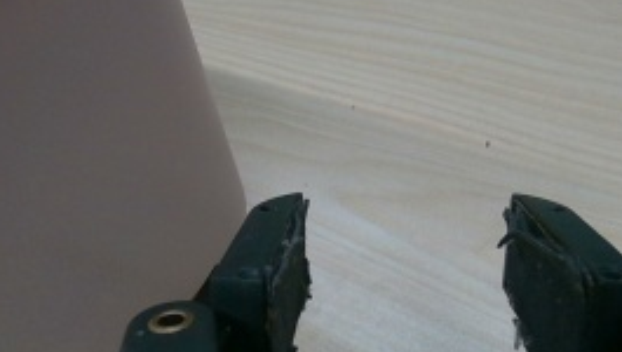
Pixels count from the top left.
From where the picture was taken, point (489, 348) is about 0.155 m away.
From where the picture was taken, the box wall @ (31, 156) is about 0.110 m away.
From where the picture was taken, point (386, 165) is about 0.214 m away.
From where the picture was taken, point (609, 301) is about 0.065 m away.
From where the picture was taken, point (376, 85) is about 0.251 m away.
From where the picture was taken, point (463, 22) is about 0.279 m away.
